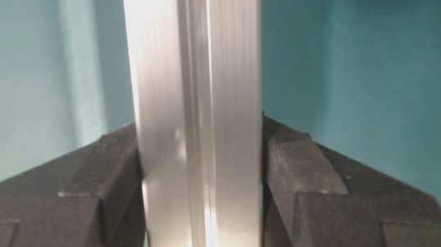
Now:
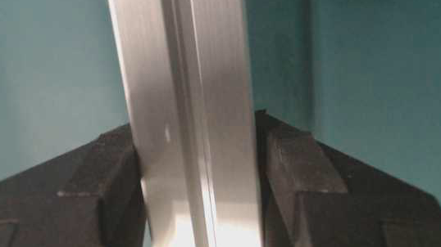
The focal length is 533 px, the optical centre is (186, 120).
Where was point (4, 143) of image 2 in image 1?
out of view
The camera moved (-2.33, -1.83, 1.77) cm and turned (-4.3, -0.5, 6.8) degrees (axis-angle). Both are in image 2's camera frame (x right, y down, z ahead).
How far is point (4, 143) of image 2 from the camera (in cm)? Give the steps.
In image 1: out of view, so can't triangulate
Depth by eye: about 23.3 cm
